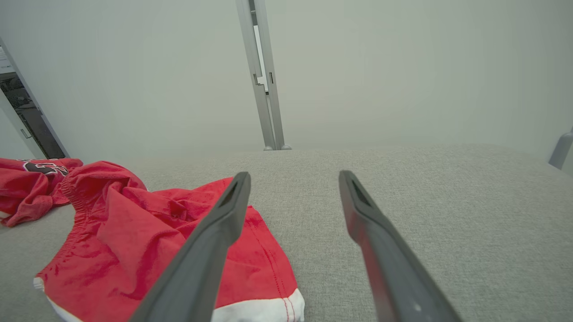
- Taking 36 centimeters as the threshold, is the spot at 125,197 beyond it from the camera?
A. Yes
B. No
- B. No
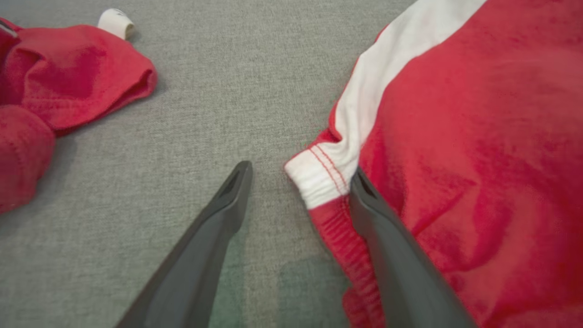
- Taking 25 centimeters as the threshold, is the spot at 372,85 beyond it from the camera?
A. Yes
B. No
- B. No
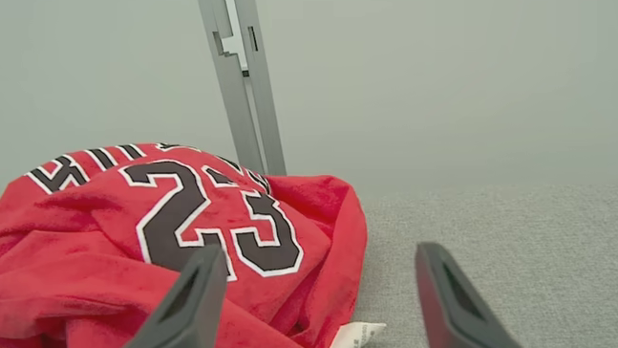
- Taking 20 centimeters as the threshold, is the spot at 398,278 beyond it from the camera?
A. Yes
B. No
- A. Yes
